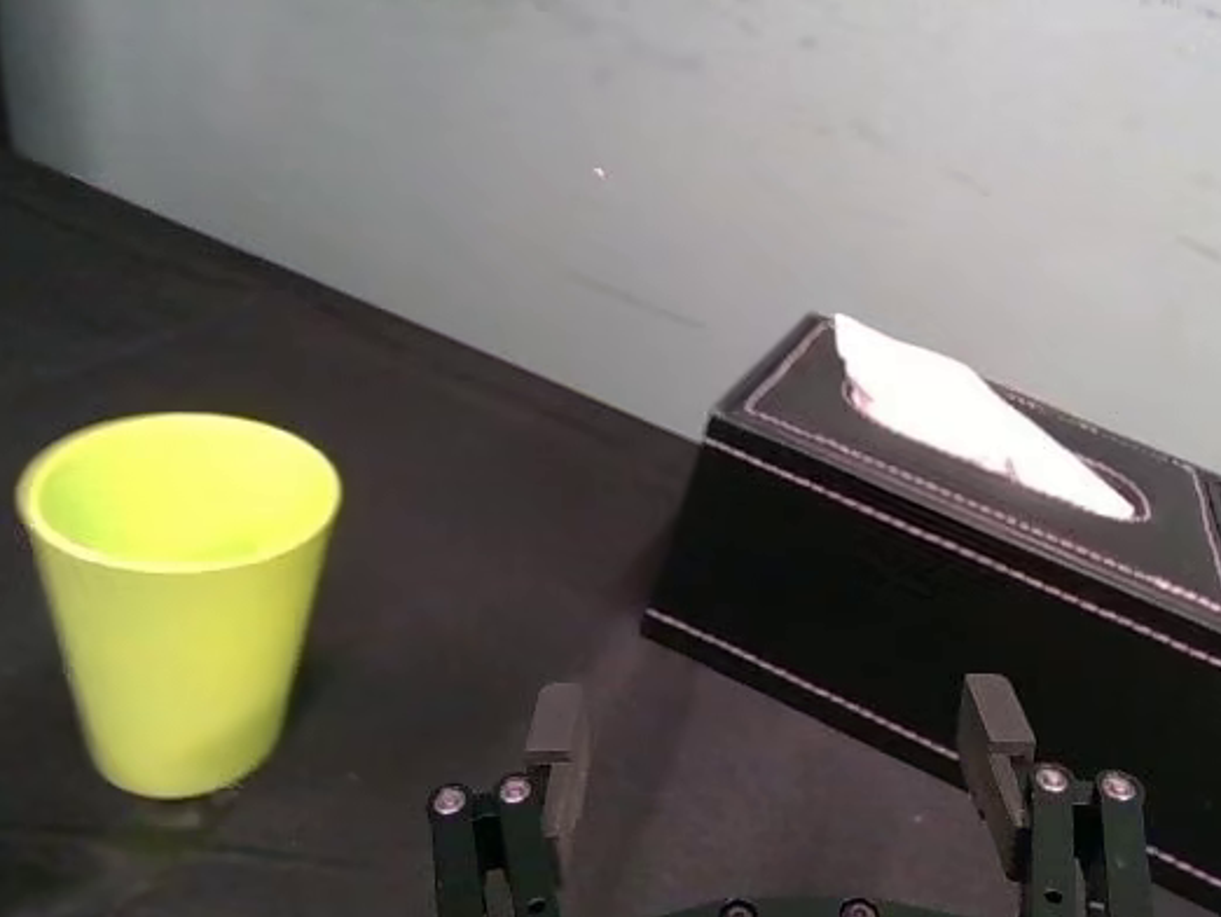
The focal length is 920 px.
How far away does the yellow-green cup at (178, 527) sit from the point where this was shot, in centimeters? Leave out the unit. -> 24.0
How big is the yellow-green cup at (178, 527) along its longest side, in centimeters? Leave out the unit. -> 9.4
